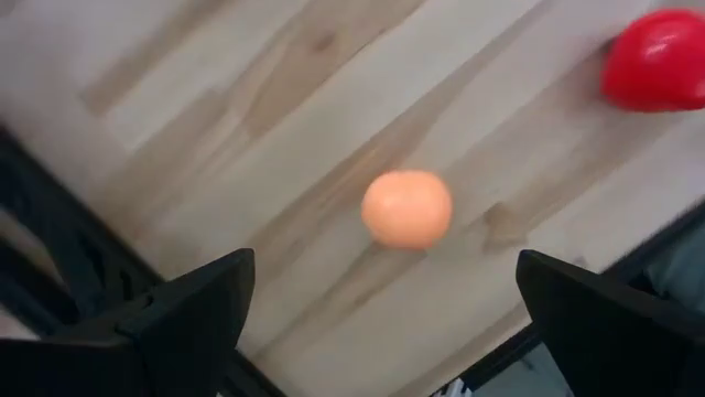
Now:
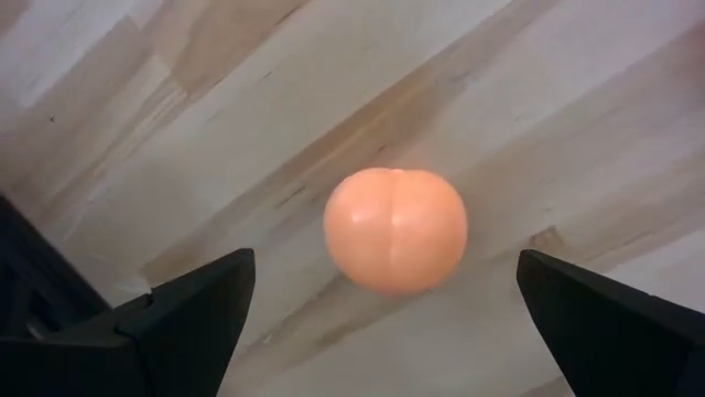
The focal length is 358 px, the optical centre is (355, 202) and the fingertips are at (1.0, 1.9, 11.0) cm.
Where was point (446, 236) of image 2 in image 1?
[439, 212]
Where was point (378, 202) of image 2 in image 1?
[399, 193]
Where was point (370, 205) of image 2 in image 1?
[395, 195]
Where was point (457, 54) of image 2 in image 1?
[431, 98]
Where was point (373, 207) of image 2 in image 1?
[397, 196]
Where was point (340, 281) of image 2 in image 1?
[366, 254]
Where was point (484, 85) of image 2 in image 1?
[448, 117]
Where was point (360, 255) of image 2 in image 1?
[391, 227]
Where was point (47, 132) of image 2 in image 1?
[146, 170]
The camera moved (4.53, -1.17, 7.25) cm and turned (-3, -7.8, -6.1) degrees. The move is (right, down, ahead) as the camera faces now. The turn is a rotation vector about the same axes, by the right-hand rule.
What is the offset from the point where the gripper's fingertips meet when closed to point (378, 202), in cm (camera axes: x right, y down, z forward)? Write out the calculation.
Same point in image 1: (399, 193)
Lens distortion: small
With the camera's turn undone = (399, 193) rotated by (3, 7.8, 6.1) degrees = (451, 181)
Disparity in x = 451 - 378 = 73 px
Pixels from centre = 451 - 355 = 96 px
Depth = (focal length * move right - pixels from centre * move ahead) / disparity = (358 * 4.53 - 96 * 7.25) / 73 = (1621.74 - 696) / 73 = 925.74 / 73 = 12.7 cm
Right of the camera = (x - centre x) * depth / focal length = (378 - 355) * 12.7 / 358 = 0.8 cm
Down from the camera = (y - centre y) * depth / focal length = (202 - 202) * 12.7 / 358 = 0.0 cm
Offset = (right, down, depth) - fingertips = (0.8, 0.0, 12.7) - (1.0, 1.9, 11.0) = (-0.2, -1.9, 1.7) cm
Between the fingers? no
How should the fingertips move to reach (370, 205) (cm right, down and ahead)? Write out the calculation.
Same point in image 1: (395, 195)
Lens distortion: small
With the camera's turn undone = (395, 195) rotated by (3, 7.8, 6.1) degrees = (447, 183)
Disparity in x = 447 - 370 = 77 px
Pixels from centre = 447 - 355 = 92 px
Depth = (focal length * move right - pixels from centre * move ahead) / disparity = (358 * 4.53 - 92 * 7.25) / 77 = (1621.74 - 667) / 77 = 954.74 / 77 = 12.4 cm
Right of the camera = (x - centre x) * depth / focal length = (370 - 355) * 12.4 / 358 = 0.5 cm
Down from the camera = (y - centre y) * depth / focal length = (205 - 202) * 12.4 / 358 = 0.1 cm
Offset = (right, down, depth) - fingertips = (0.5, 0.1, 12.4) - (1.0, 1.9, 11.0) = (-0.5, -1.8, 1.4) cm
Between the fingers? no
